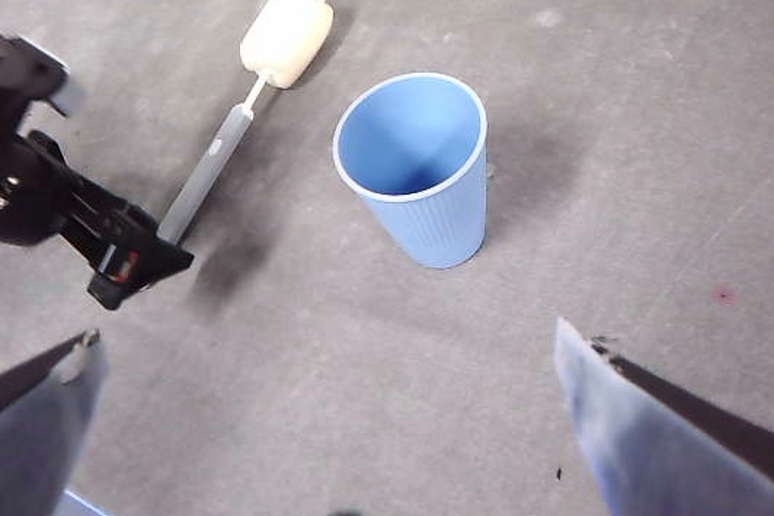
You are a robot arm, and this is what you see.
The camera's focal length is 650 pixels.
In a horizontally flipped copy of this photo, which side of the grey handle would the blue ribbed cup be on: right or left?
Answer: left
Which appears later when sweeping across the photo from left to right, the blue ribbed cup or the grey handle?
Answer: the blue ribbed cup
